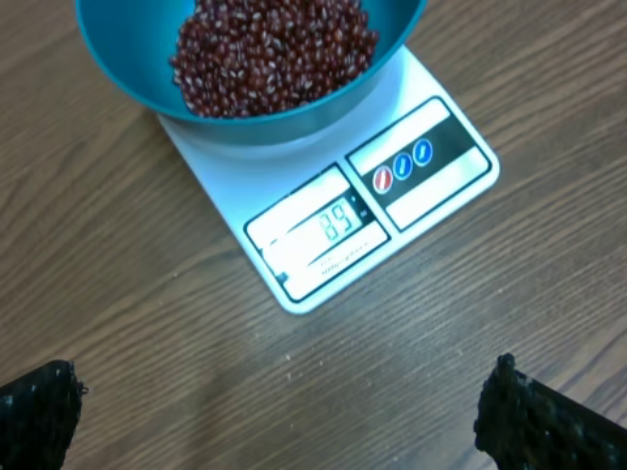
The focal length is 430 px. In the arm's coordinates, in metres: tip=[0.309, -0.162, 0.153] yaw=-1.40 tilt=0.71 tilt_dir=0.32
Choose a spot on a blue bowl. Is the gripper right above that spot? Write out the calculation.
Blue bowl: pixel (129, 26)
Spot straight below the gripper: (318, 360)
Error right in the picture: about -0.097 m
Error up in the picture: about 0.174 m
Picture right, in the arm's axes = (cos(yaw), sin(yaw)) = (cos(-1.40), sin(-1.40)) = (0.170, -0.985)
Picture up, in the arm's axes = (-sin(yaw), cos(yaw)) = (0.985, 0.170)
Move = error right * picture right + error up * picture up = -0.097 * (0.170, -0.985) + 0.174 * (0.985, 0.170) = (0.155, 0.125) m
New position = tip + move = (0.309, -0.162) + (0.155, 0.125) = (0.464, -0.037) m
Distance to move = sqrt(0.155^2 + 0.125^2) = 0.199 m
Lined up (within 0.02 m)? 0.199 >= 0.02, so no
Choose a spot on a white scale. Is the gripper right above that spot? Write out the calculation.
White scale: pixel (327, 197)
Spot straight below the gripper: (318, 360)
Error right in the picture: about 0.007 m
Error up in the picture: about 0.092 m
Picture right, in the arm's axes = (cos(yaw), sin(yaw)) = (cos(-1.40), sin(-1.40)) = (0.170, -0.985)
Picture up, in the arm's axes = (-sin(yaw), cos(yaw)) = (0.985, 0.170)
Move = error right * picture right + error up * picture up = 0.007 * (0.170, -0.985) + 0.092 * (0.985, 0.170) = (0.092, 0.009) m
New position = tip + move = (0.309, -0.162) + (0.092, 0.009) = (0.401, -0.153) m
Distance to move = sqrt(0.092^2 + 0.009^2) = 0.092 m
Lined up (within 0.02 m)? 0.092 >= 0.02, so no
